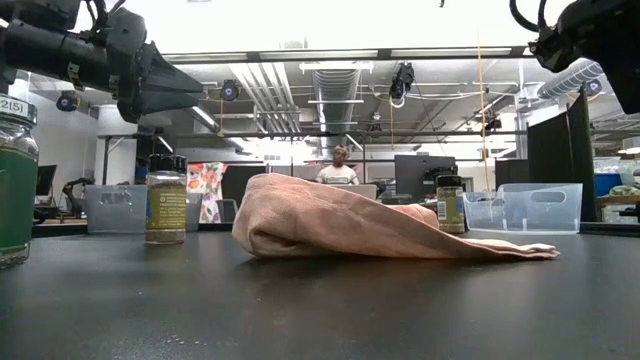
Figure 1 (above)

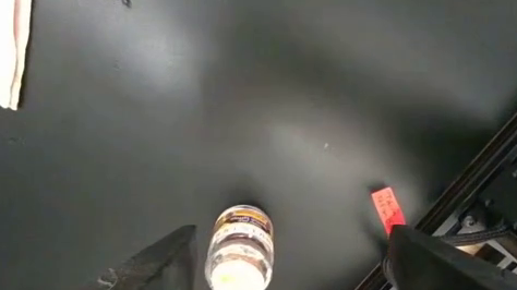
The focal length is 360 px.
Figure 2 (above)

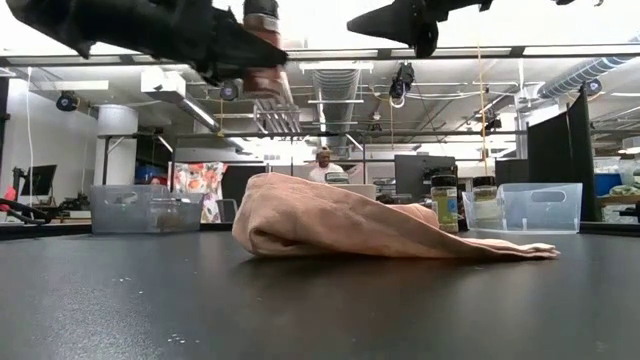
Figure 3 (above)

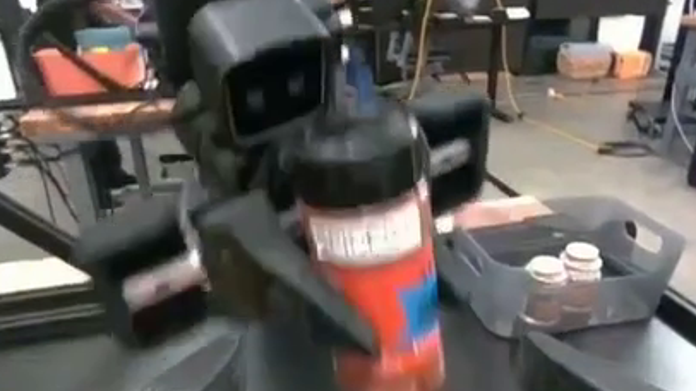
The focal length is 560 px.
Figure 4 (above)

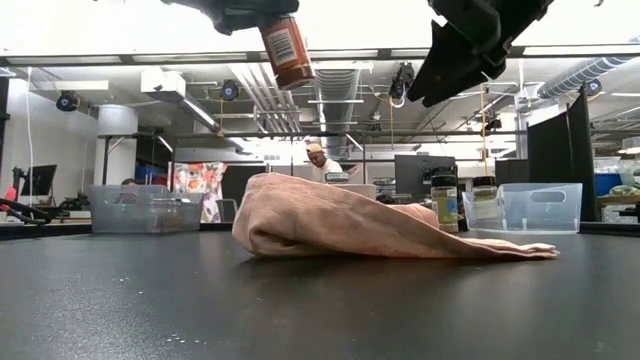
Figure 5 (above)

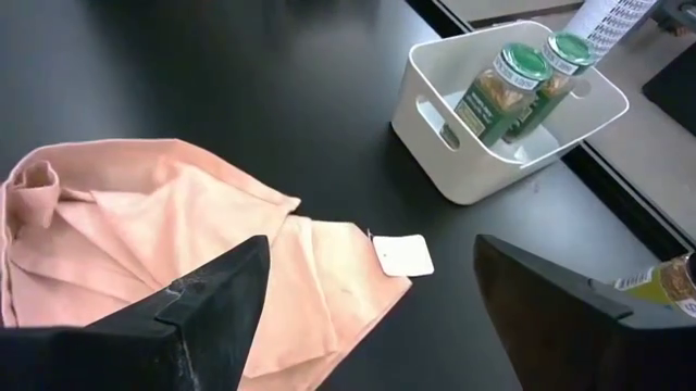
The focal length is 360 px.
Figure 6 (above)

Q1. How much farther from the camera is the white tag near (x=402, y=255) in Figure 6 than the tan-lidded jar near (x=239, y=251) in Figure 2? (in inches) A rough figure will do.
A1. 4 inches.

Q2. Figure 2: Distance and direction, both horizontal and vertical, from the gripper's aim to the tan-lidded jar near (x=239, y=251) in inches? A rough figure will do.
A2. Left 1 inch and down 2 inches.

